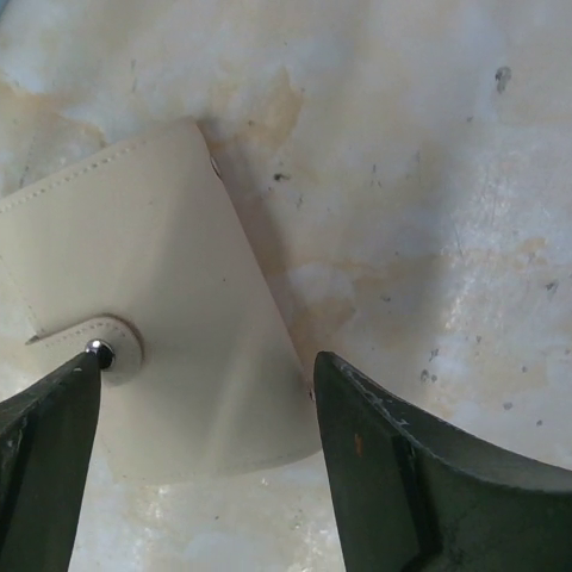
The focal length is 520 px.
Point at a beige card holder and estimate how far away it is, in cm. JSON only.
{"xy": [117, 238], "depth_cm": 15.5}
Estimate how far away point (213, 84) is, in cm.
14.5
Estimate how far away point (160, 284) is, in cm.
15.6
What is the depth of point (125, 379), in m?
0.17
